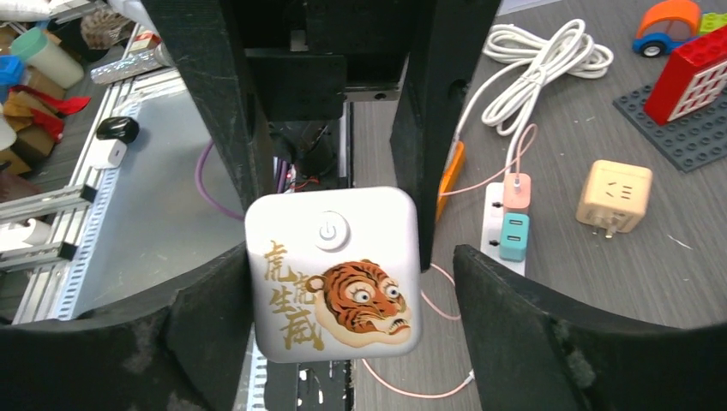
[request] From the camera's point of view, is the surface at column 652, row 169 more than 73cm away? Return a boolean.
[reply] false
[request] Range to the surface at column 390, row 158 (centimeters)?
[reply] 56.0cm
[request] If I'm looking through this camera, how far away is the surface at column 506, row 190 (centimeters)?
[reply] 40.8cm
[request] Between the surface at column 148, row 154 and the surface at column 299, row 330, which is further from where the shot was taken?
[reply] the surface at column 148, row 154
[request] Give me the depth of the surface at column 669, row 112. [centimeters]
[reply] 43.3cm
